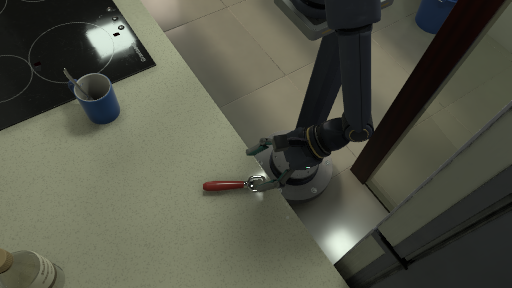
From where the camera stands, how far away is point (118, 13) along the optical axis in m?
1.076

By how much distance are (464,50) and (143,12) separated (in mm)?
882

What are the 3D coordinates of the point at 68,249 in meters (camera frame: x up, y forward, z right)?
(-0.208, 0.754, -0.369)

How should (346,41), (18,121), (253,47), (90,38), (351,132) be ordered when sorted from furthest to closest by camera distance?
(253,47) → (90,38) → (18,121) → (351,132) → (346,41)

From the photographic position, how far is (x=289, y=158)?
0.721 meters

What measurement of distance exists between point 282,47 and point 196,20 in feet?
1.719

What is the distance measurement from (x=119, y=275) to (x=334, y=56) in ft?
2.555

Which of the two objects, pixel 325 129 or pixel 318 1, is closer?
pixel 325 129

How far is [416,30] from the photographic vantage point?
2298 millimetres

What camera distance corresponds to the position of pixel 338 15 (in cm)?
50.6

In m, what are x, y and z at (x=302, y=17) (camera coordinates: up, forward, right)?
(0.282, 0.854, 0.104)

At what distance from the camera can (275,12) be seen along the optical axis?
2.290 m

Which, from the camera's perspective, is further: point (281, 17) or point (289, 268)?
point (281, 17)

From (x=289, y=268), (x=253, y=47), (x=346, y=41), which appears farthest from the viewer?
(x=253, y=47)

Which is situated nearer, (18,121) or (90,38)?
(18,121)

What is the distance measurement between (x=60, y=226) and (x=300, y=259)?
0.490 metres

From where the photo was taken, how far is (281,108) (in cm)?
194.3

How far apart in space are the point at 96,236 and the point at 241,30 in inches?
65.74

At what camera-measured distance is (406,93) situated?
125.6cm

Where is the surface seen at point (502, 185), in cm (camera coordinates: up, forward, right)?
(-3.9, 36.5, 23.4)

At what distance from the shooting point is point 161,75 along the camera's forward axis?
985 millimetres

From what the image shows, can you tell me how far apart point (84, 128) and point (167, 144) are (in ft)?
0.650

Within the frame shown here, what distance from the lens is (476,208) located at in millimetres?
406
